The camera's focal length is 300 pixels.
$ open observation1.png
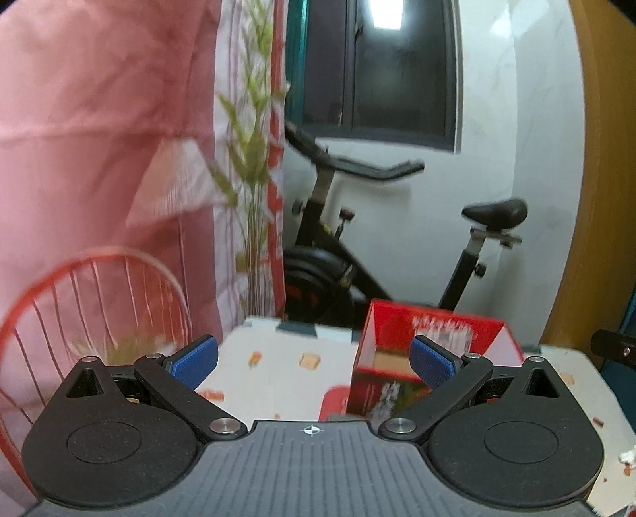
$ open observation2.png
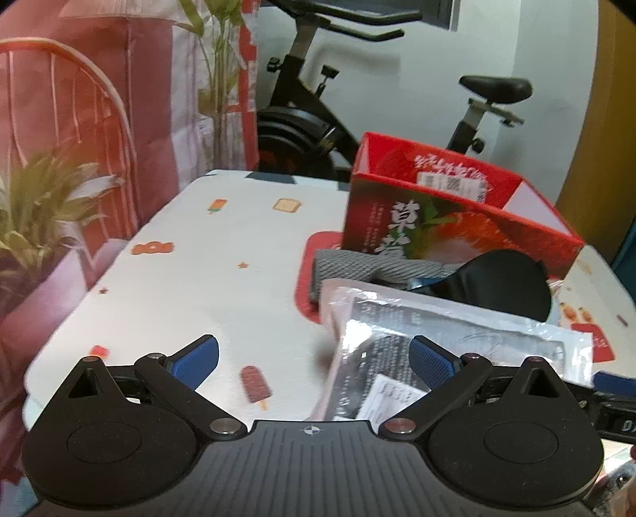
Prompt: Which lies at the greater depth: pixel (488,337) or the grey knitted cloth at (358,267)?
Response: The grey knitted cloth at (358,267).

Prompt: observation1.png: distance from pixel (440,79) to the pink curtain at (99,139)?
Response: 55.4 inches.

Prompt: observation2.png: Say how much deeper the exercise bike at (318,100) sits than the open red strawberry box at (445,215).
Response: 20.9 inches.

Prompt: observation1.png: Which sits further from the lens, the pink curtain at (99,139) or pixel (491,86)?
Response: Pixel (491,86).

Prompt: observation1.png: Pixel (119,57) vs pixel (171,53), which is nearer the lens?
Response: Pixel (119,57).

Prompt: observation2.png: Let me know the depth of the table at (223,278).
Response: 13.2 inches.

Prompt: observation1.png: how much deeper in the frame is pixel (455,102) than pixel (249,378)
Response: 21.4 inches.

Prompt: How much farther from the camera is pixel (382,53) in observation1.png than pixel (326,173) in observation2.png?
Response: 7.3 inches.

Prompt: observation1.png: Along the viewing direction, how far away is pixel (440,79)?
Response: 43.4 inches.

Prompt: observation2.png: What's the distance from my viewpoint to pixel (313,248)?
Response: 15.7 inches.

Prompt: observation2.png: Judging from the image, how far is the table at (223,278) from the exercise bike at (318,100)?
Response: 28.5 inches.

